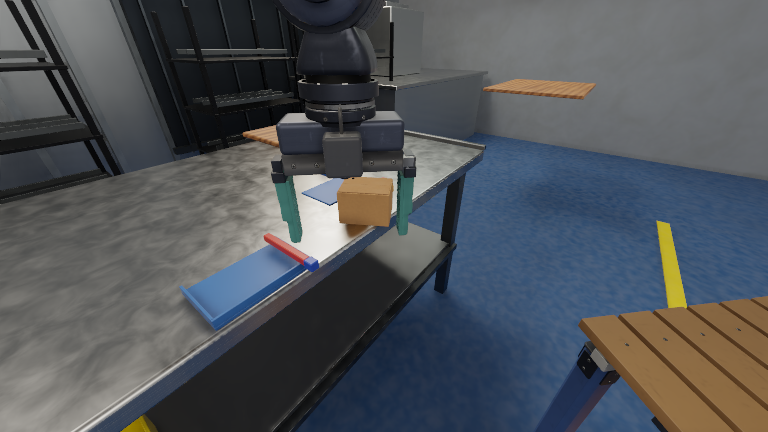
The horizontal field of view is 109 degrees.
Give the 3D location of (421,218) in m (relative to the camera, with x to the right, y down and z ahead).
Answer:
(0.318, 0.021, 2.371)

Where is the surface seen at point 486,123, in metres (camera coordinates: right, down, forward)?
(1.694, -1.528, 4.613)

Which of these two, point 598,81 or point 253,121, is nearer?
point 253,121

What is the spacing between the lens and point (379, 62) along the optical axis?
3284 mm

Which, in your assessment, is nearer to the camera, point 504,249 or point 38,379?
point 38,379

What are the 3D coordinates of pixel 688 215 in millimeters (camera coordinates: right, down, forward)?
(2640, -4, 2421)

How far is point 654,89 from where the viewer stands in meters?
3.298

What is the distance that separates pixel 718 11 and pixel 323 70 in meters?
4.707

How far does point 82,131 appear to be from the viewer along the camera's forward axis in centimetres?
156.1

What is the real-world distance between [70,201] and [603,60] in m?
4.879

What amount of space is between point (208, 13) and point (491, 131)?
4004mm

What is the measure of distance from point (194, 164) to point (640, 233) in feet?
9.769

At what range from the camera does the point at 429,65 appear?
4790 mm

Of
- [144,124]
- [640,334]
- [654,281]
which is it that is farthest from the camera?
[144,124]

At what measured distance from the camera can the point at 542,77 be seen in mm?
3903

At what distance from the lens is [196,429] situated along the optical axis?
0.745m

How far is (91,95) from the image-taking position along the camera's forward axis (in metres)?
2.297

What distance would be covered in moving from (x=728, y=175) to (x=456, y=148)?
407.4cm

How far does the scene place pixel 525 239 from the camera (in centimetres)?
211.4

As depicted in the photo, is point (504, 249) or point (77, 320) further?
point (504, 249)

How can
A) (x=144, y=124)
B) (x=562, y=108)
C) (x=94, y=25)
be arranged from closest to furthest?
1. (x=94, y=25)
2. (x=144, y=124)
3. (x=562, y=108)

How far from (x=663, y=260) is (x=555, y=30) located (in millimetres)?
3225

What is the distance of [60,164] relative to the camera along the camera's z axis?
234.1 centimetres
